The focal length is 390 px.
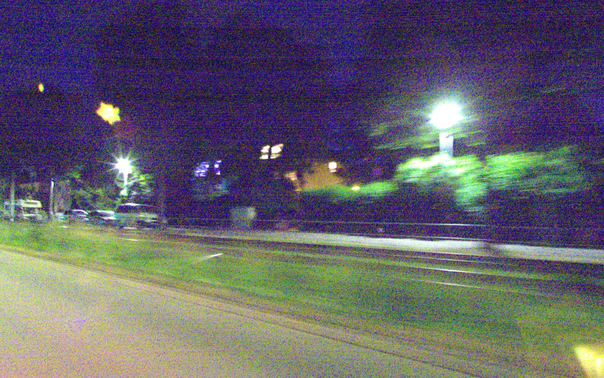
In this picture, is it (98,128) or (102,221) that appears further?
(98,128)

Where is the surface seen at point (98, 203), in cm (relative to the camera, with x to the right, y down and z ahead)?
(-2753, 174, 4561)

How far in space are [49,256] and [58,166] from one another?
33.7m

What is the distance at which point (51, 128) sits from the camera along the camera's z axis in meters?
36.9

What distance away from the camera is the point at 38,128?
114ft

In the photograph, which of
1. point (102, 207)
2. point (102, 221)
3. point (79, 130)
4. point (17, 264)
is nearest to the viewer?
point (17, 264)

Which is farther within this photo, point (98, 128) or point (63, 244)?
point (98, 128)

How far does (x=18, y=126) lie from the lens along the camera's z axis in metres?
32.9

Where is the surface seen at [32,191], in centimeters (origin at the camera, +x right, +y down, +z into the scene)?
(-5776, 48, 7233)

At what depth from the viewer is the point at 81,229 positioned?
94.1 feet

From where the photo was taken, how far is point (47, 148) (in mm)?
34023

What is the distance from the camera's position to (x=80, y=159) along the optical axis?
142ft

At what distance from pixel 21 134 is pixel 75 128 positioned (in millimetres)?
5695

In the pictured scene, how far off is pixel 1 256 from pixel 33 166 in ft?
102

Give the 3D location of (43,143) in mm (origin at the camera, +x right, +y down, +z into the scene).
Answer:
(-25614, -4075, 33668)

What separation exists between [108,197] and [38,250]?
37566 mm

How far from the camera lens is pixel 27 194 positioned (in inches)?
2362

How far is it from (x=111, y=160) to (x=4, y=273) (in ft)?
137

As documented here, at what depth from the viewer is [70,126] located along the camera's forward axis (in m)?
38.9

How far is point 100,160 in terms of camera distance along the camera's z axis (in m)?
45.4

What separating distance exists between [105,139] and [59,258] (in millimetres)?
40745

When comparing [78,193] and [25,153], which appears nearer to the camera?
[25,153]

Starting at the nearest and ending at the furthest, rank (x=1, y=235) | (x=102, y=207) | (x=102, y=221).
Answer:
(x=1, y=235) → (x=102, y=221) → (x=102, y=207)
